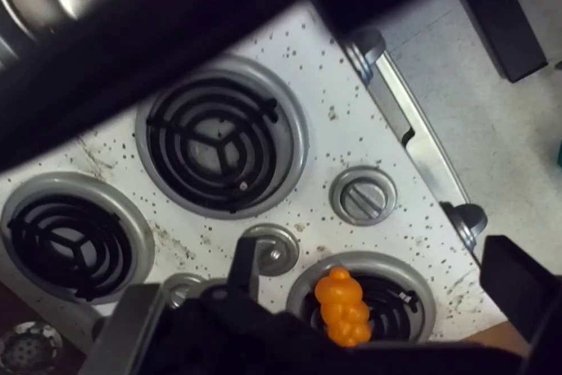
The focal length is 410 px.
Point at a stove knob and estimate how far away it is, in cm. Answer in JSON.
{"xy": [362, 193], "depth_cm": 33.4}
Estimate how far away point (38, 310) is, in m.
0.409
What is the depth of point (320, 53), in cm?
30.2
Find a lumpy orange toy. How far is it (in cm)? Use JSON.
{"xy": [337, 292], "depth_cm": 33.3}
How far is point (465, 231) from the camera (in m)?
0.375
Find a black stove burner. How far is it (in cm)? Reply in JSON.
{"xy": [68, 239], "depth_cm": 36.3}
